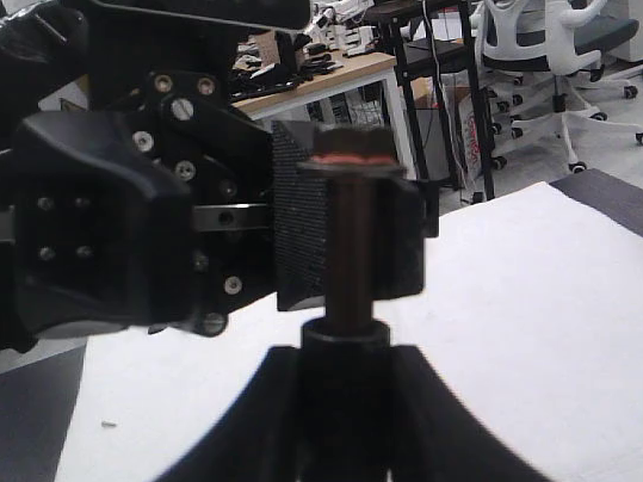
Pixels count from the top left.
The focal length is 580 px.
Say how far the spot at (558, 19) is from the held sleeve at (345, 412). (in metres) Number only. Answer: 2.38
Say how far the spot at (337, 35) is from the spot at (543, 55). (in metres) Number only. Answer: 0.85
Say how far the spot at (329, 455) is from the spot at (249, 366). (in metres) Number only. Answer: 0.48
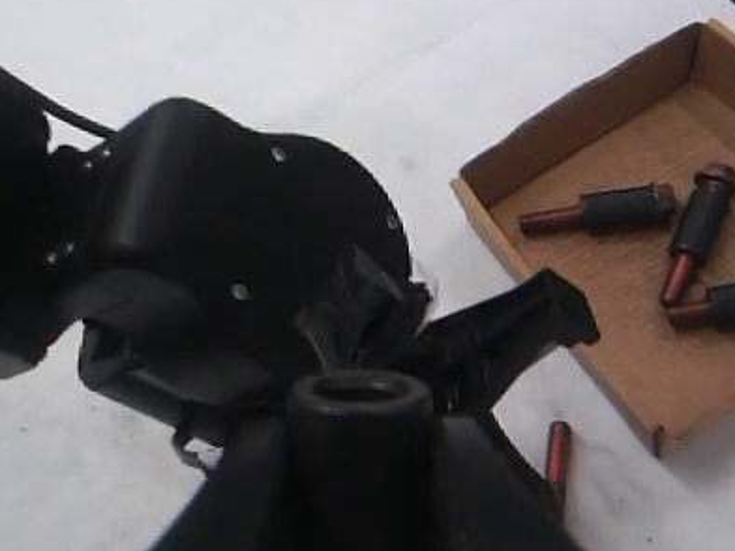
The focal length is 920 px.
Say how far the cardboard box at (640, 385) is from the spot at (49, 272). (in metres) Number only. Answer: 0.28
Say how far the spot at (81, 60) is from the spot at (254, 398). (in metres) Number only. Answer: 0.42
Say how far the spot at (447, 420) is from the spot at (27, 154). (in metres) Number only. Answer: 0.16
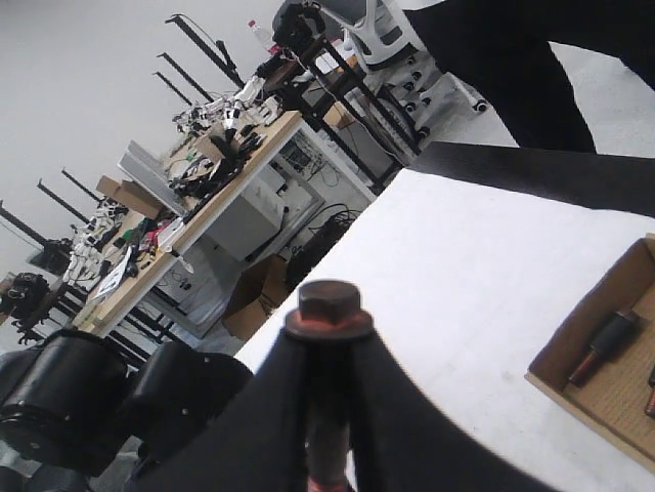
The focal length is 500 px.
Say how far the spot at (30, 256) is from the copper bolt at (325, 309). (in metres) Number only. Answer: 5.13
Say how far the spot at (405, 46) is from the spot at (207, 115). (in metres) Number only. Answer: 1.35
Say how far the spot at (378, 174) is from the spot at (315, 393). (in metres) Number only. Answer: 2.64
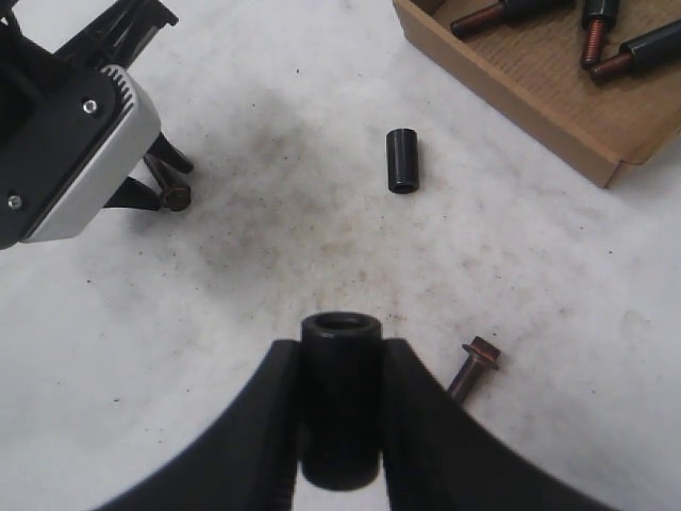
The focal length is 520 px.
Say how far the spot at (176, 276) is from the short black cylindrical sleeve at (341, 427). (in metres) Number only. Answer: 0.24
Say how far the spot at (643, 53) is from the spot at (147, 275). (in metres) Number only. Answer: 0.31
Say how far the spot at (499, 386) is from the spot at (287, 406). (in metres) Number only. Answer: 0.20
